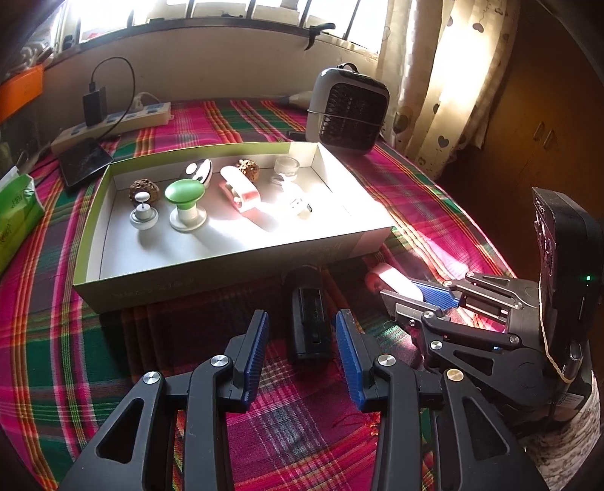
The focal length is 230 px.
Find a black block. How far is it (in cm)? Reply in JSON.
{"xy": [307, 313], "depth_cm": 13.3}
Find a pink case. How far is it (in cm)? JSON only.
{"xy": [393, 281], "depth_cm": 16.6}
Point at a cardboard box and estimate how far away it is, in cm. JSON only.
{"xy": [124, 291], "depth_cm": 10.8}
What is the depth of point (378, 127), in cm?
30.2
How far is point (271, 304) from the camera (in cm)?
15.5
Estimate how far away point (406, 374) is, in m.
0.068
